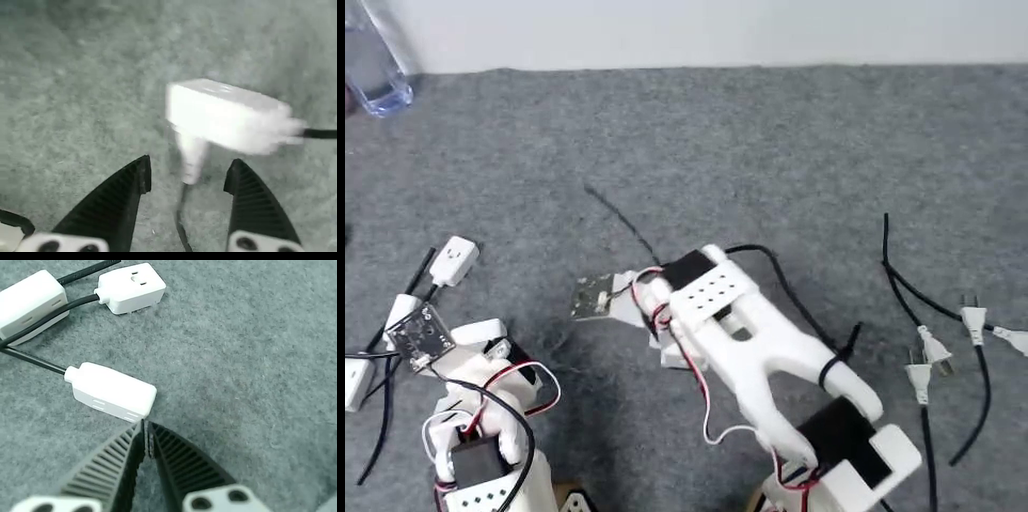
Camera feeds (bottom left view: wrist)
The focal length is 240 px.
Tell which is farther away: the spot at pixel 291,472 or the white socket block at 113,391. Answer: The spot at pixel 291,472, by depth.
What's the camera's distance to the spot at pixel 113,497 (mm)? Answer: Looks like 77 millimeters.
Compared with the spot at pixel 76,400, is the spot at pixel 226,293 closer to the camera? Yes or no? Answer: no
Where along the depth axis is the spot at pixel 174,463, counting from the camera (mm)? Answer: It's 95 millimeters away.
